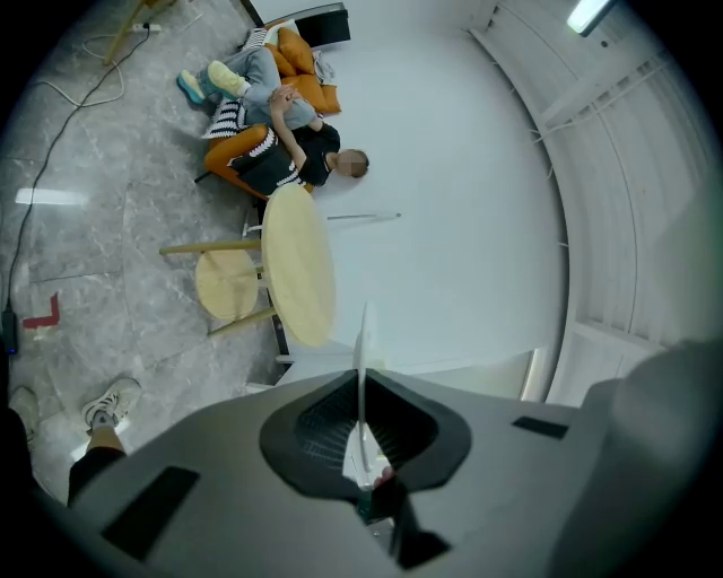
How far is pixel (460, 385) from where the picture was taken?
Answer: 105.9 centimetres.
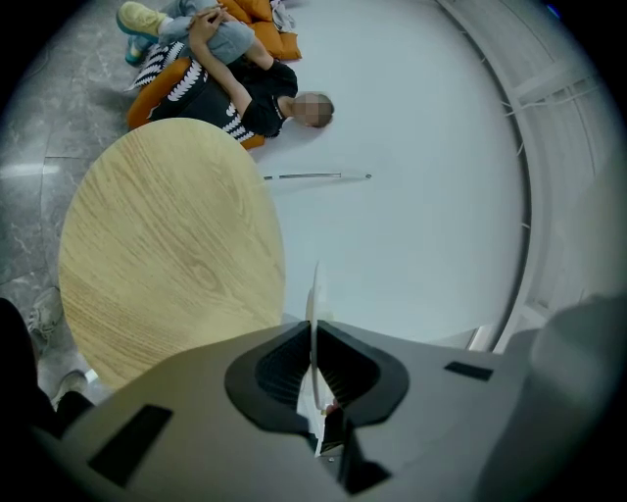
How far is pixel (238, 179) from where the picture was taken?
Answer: 29.2 centimetres.
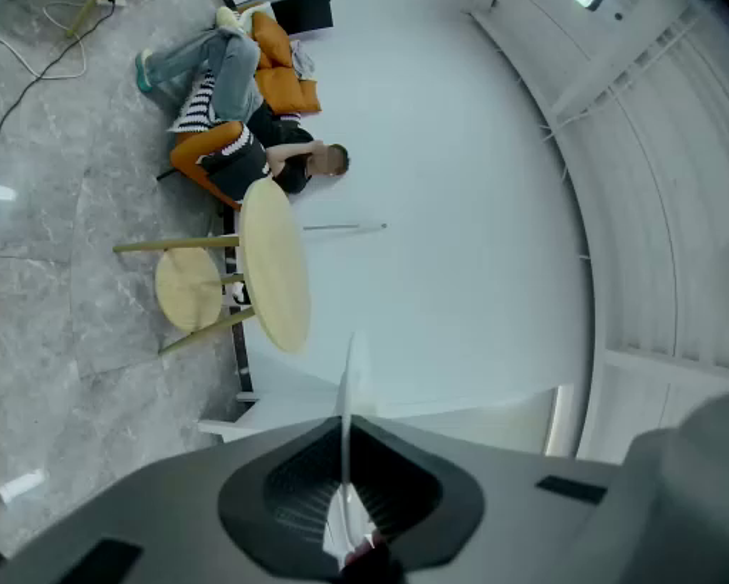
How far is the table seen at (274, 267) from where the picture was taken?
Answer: 56.4 centimetres.
